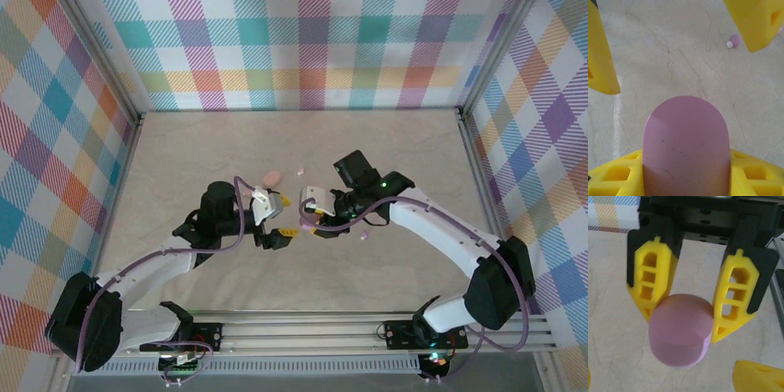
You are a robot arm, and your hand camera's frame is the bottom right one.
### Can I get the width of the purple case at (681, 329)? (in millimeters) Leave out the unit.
37

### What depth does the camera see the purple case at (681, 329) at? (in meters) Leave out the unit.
0.108

